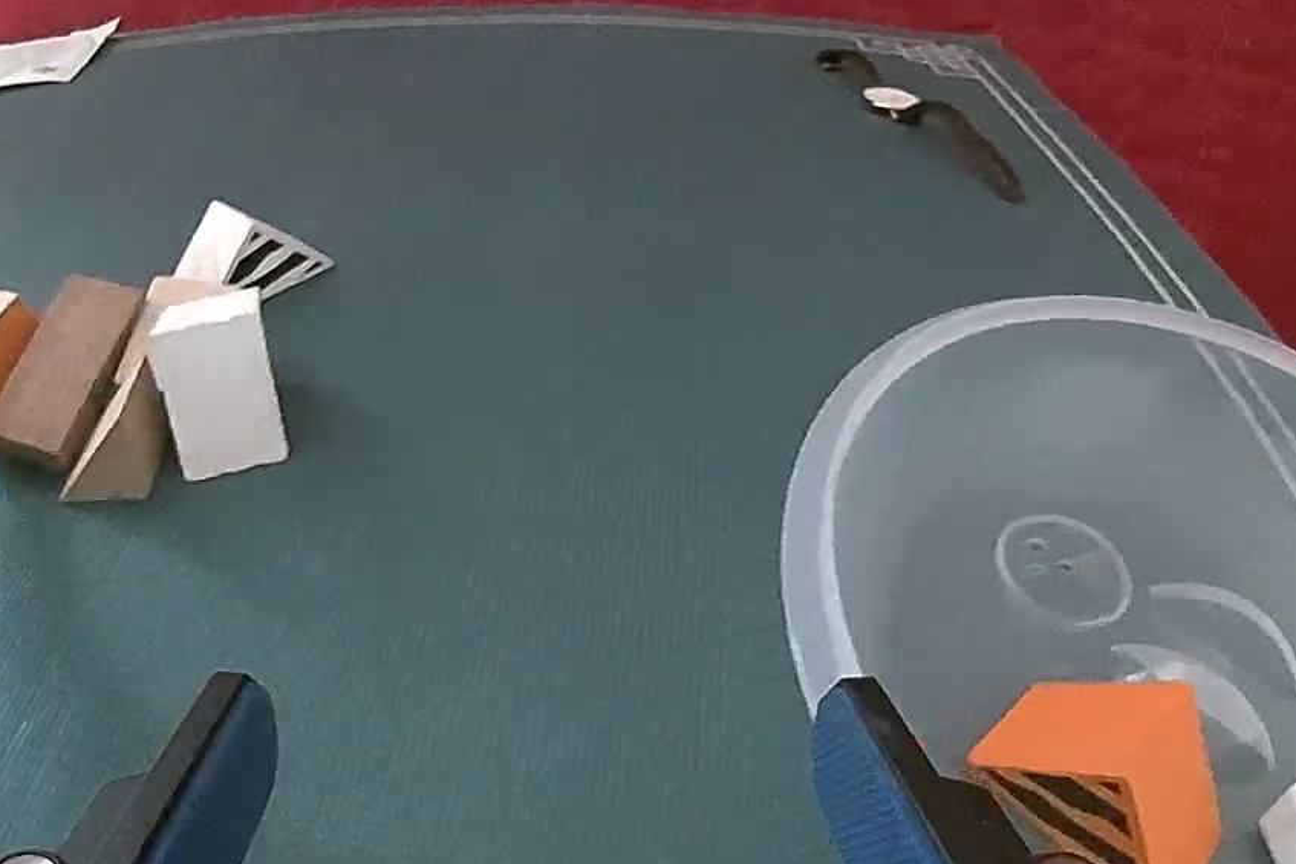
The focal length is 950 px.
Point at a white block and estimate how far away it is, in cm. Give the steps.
Position in the image: (208, 349)
Endpoints: (199, 300), (231, 471)
Apparent size = √((231 − 199)² + (471 − 300)²) = 174 px
Actual size ≈ 4.6 cm
Distance = focal length × actual size ÷ apparent size = 950 × 4.6 ÷ 174 = 25.1 cm
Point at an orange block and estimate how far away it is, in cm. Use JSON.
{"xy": [1100, 771], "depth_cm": 13.7}
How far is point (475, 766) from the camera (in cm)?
17.4
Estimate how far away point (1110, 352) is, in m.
0.23
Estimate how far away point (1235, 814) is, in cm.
14.7
